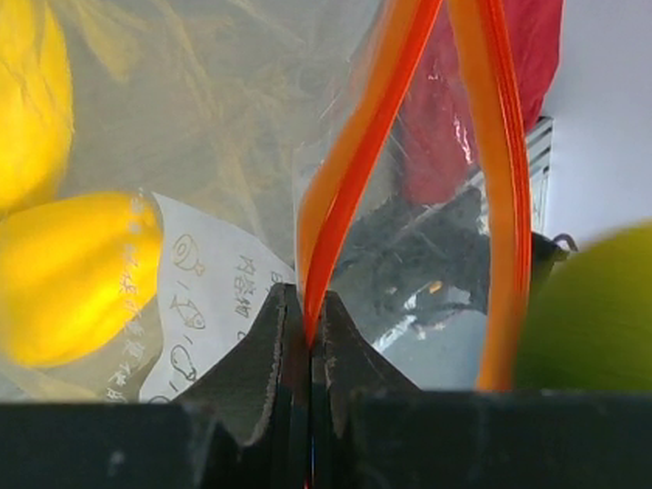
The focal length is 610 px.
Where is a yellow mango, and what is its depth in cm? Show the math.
Pixel: (55, 278)
Opposite edges: (44, 206), (84, 354)
Apparent span = √((84 − 44)² + (354 − 206)²) = 153 px
True span ≈ 6.9 cm
Distance from the camera = focal length × true span ÷ apparent span = 610 × 6.9 ÷ 153 = 27.5 cm
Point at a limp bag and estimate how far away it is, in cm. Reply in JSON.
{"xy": [148, 72], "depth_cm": 35.3}
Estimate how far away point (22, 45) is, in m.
0.246
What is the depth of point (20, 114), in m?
0.249
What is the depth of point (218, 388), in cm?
8.3
